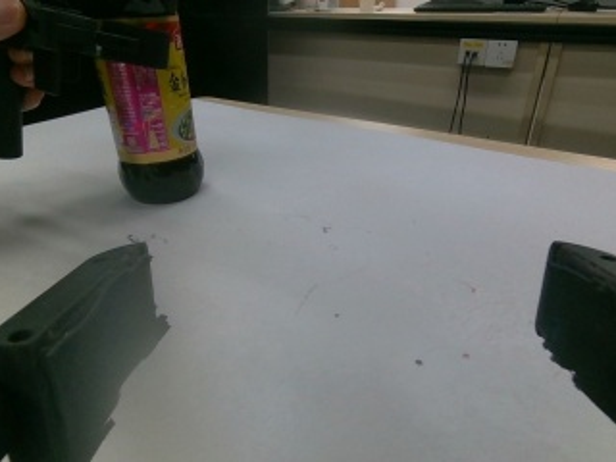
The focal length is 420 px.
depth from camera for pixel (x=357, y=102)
163.8 centimetres
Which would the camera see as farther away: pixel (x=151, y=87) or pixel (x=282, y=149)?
pixel (x=282, y=149)
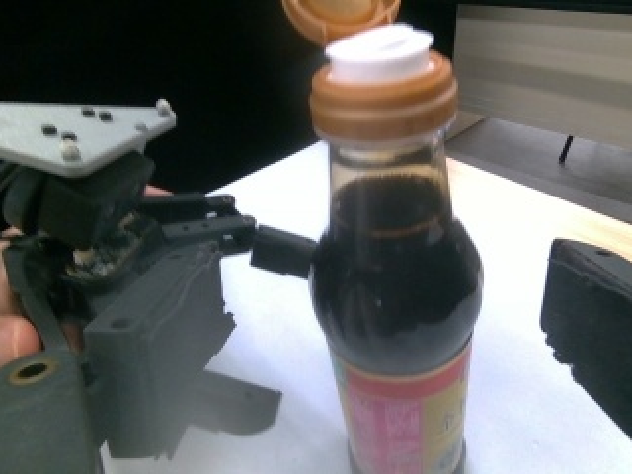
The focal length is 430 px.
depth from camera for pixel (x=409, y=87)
10.5 centimetres
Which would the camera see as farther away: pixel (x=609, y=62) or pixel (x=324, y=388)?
pixel (x=609, y=62)
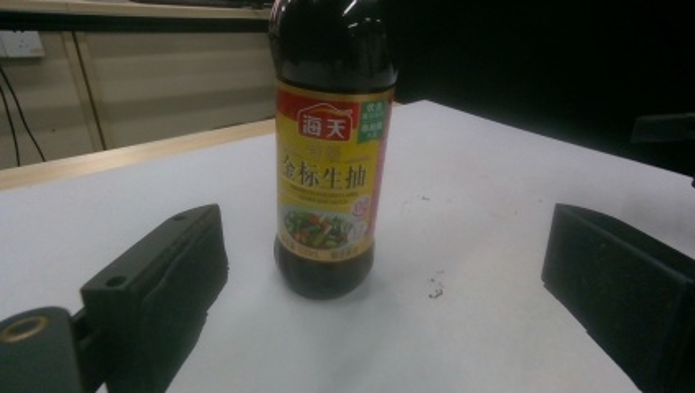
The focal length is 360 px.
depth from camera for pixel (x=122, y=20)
89.3 centimetres
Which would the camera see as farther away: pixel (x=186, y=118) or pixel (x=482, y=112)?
pixel (x=186, y=118)
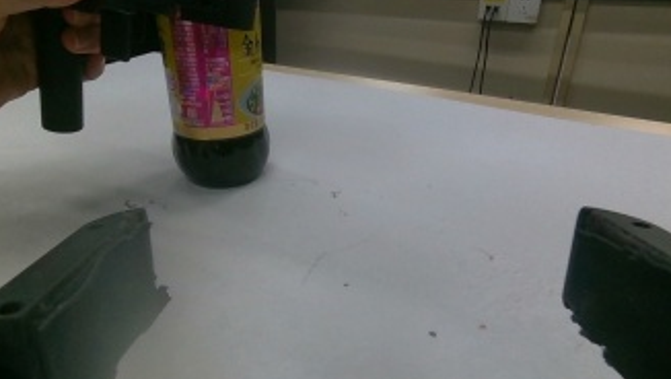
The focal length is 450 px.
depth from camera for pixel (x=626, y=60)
131.4 centimetres
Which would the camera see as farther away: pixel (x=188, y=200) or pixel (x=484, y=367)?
pixel (x=188, y=200)
